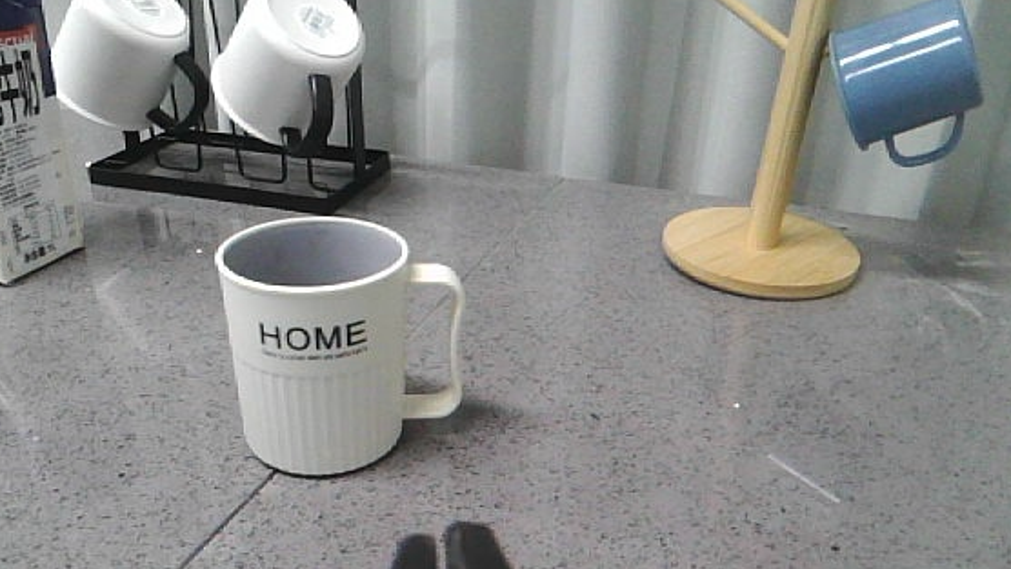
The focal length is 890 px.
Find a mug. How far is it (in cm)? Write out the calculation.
Pixel: (288, 368)
Edges: (329, 217), (370, 463)
Size in the image = √((370 − 329)² + (463 − 217)²) = 249 px
Physical size ≈ 11.4 cm
Distance = focal length × physical size ÷ size in the image = 890 × 11.4 ÷ 249 = 40.7 cm
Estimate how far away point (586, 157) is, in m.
0.791
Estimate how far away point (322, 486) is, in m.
0.400
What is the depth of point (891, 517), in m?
0.386
